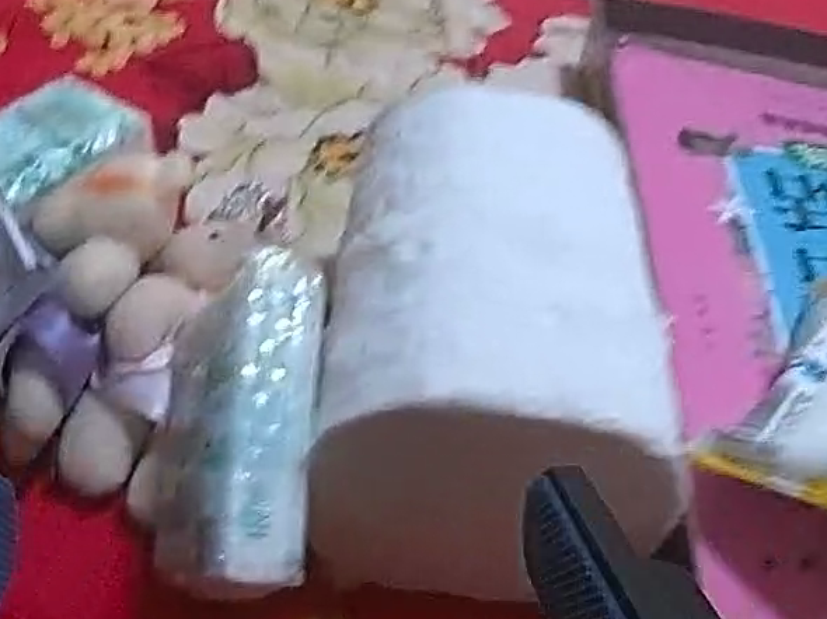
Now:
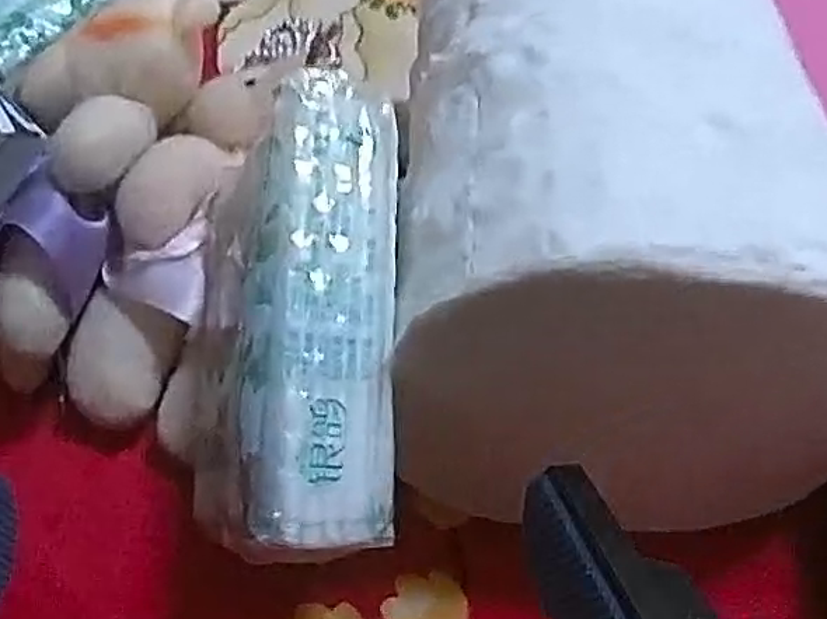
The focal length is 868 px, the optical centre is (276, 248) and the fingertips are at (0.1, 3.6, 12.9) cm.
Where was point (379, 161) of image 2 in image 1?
[309, 317]
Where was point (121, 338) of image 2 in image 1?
[103, 428]
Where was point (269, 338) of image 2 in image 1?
[224, 436]
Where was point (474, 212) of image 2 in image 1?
[370, 358]
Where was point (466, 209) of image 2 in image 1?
[365, 356]
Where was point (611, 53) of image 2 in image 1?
[483, 248]
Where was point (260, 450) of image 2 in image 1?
[212, 513]
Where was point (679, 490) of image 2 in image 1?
[502, 570]
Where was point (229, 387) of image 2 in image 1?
[191, 469]
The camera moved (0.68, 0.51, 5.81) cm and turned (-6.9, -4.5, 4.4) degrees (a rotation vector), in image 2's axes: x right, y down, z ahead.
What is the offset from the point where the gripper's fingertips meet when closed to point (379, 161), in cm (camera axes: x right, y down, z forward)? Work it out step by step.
Match in image 1: (309, 317)
Lens distortion: small
With the camera's turn undone = (309, 317) rotated by (6.9, 4.5, -4.4) degrees = (379, 207)
Parallax in y = 207 - 161 = 46 px
Pixels from centre = 207 - 248 = -41 px
Depth = (focal length · move down - pixels from centre · move ahead) / parallax = (868 · 0.51 - (-41) · 5.81) / 46 = (442.68 - (-238.21)) / 46 = 680.89 / 46 = 14.8 cm
Right of the camera = (x - centre x) · depth / focal length = (379 - 276) · 14.8 / 868 = 1.8 cm
Down from the camera = (y - centre y) · depth / focal length = (161 - 248) · 14.8 / 868 = -1.5 cm
From the fingertips = (right, down, depth) - fingertips = (1.8, -1.5, 14.8) - (0.1, 3.6, 12.9) = (1.7, -5.1, 1.9) cm
Between the fingers? no
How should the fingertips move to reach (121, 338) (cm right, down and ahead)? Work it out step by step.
Match in image 1: (103, 428)
Lens distortion: small
With the camera's turn undone = (103, 428) rotated by (6.9, 4.5, -4.4) degrees = (185, 329)
Parallax in x = 185 - 121 = 64 px
Pixels from centre = 185 - 276 = -91 px
Depth = (focal length · move right - pixels from centre · move ahead) / parallax = (868 · 0.68 - (-91) · 5.81) / 64 = (590.24 - (-528.71)) / 64 = 1118.95 / 64 = 17.5 cm
Right of the camera = (x - centre x) · depth / focal length = (121 - 276) · 17.5 / 868 = -3.1 cm
Down from the camera = (y - centre y) · depth / focal length = (338 - 248) · 17.5 / 868 = 1.8 cm
From the fingertips = (right, down, depth) - fingertips = (-3.1, 1.8, 17.5) - (0.1, 3.6, 12.9) = (-3.2, -1.8, 4.6) cm
Between the fingers? no
